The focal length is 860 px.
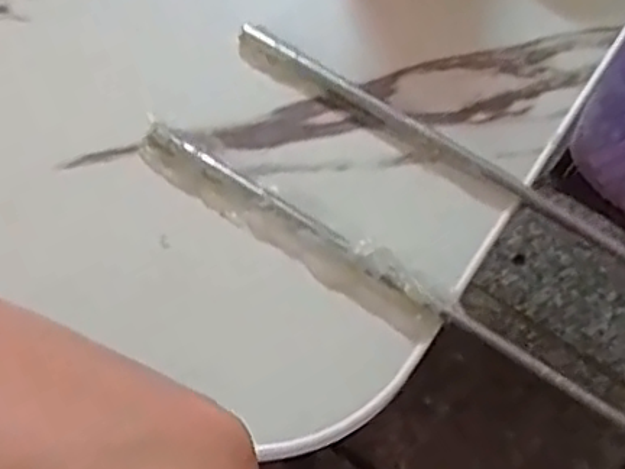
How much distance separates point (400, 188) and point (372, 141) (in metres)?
0.020

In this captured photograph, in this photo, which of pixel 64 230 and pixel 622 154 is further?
pixel 622 154

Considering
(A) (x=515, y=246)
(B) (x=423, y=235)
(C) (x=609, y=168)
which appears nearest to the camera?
(B) (x=423, y=235)

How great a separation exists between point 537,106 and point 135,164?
140mm

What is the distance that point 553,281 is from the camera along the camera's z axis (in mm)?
1055

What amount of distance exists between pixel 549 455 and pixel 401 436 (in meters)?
0.170

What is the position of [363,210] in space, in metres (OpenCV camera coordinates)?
(0.017, -0.008, 0.283)

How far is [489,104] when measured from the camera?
0.297 meters

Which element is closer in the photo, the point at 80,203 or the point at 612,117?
the point at 80,203

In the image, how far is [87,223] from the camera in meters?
0.284

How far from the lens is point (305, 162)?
0.289 metres

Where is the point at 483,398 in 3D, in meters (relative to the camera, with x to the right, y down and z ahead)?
(0.200, 0.191, 0.996)

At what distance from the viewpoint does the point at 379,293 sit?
268 mm

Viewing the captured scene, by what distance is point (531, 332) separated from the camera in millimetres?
999

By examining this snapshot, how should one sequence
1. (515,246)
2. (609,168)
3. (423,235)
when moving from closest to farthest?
(423,235), (609,168), (515,246)

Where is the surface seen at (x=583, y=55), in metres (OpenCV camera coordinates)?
(0.096, -0.064, 0.303)

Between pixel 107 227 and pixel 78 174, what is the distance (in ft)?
0.073

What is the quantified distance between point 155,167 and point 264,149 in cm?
3.7

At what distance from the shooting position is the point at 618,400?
3.242 feet

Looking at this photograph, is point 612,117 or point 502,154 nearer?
point 502,154

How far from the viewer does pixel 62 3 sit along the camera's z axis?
0.315 m

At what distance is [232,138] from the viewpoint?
0.292m

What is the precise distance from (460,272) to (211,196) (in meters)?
0.085
